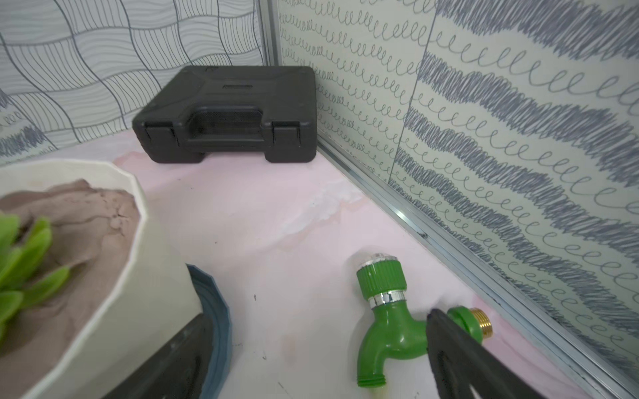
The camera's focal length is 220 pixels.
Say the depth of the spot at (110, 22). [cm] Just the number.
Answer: 32.5
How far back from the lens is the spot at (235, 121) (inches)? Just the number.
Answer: 11.9
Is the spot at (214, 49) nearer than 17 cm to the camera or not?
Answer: No
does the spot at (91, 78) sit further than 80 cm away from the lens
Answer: No
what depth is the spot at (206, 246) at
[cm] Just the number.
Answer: 23.4
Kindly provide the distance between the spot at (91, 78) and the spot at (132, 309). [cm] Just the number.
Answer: 43.1
